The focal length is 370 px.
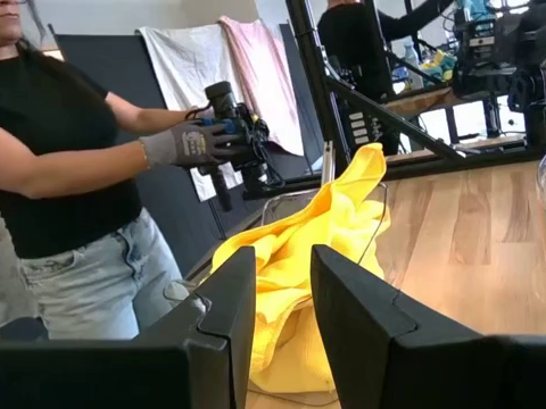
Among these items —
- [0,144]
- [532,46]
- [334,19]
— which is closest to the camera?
[532,46]

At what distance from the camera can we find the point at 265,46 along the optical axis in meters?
3.625

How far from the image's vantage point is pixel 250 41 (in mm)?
3521

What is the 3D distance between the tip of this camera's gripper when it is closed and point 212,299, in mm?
43

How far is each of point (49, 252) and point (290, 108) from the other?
10.612 feet

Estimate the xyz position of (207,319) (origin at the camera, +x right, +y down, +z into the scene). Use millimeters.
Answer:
(-11, 20, 62)

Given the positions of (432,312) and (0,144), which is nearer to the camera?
(432,312)

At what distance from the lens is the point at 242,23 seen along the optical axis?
3.488 metres

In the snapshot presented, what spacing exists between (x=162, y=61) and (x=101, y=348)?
3359 millimetres

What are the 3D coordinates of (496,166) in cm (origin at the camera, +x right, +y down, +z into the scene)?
(39.9, -6.8, 67.5)

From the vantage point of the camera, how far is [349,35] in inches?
76.60

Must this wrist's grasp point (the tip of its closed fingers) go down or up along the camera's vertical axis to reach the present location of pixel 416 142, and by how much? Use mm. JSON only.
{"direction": "up", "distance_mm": 138}

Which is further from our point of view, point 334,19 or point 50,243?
point 334,19

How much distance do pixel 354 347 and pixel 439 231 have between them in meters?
0.493

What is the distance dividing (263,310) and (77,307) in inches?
28.91

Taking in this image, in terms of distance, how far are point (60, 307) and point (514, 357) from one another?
94.1 centimetres

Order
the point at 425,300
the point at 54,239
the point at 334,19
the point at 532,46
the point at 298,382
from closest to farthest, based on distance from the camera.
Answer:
the point at 298,382 → the point at 425,300 → the point at 532,46 → the point at 54,239 → the point at 334,19

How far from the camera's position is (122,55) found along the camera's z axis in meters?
2.746

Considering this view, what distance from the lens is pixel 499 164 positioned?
0.676m

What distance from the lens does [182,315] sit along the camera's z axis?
64mm

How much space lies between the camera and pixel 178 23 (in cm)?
342.3

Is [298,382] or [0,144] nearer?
[298,382]

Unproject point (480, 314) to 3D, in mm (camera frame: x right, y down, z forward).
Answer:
(193, 102, 352)

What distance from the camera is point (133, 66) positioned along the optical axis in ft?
9.204

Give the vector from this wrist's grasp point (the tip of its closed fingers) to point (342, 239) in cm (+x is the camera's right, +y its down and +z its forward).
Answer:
(6.1, 1.5, 24.8)

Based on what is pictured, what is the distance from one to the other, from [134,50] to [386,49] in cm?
199.3

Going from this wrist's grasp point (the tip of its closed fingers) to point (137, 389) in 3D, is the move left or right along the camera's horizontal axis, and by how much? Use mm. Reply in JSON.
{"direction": "left", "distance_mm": 18}
